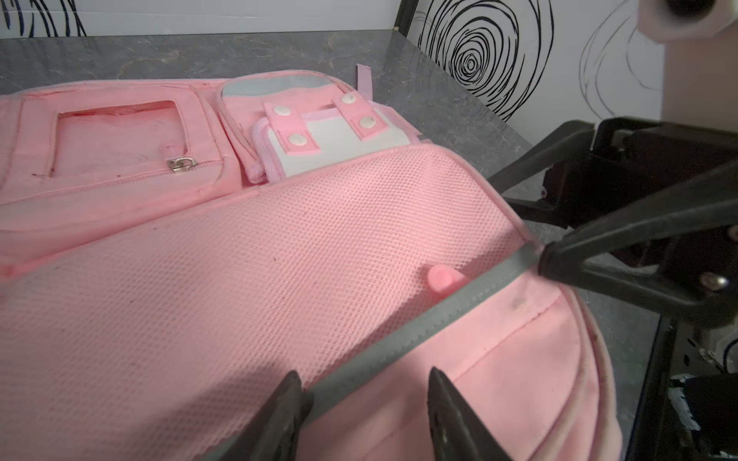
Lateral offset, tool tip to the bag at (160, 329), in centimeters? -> 7.7 cm to the left
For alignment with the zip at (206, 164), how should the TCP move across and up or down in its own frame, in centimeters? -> 10.2 cm to the left, then 5.1 cm up
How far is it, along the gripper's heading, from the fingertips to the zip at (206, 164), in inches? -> 4.3 in
